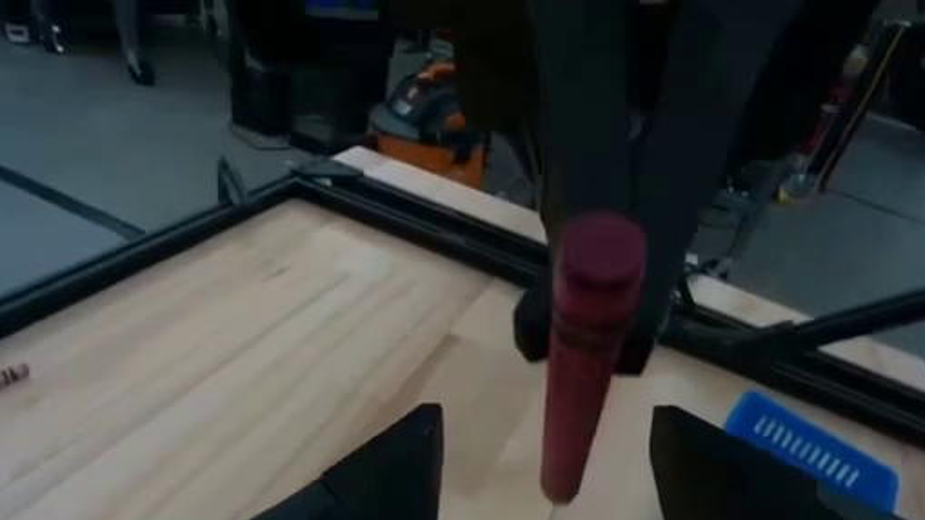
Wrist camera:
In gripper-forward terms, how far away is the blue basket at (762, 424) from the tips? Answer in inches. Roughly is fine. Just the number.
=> 12
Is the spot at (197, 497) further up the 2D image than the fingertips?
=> no
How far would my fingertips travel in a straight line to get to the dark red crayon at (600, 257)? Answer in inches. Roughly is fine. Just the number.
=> 2
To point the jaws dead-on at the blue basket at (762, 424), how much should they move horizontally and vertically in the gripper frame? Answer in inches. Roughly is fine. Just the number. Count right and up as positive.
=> (7, -6)
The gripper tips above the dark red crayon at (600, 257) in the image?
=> no
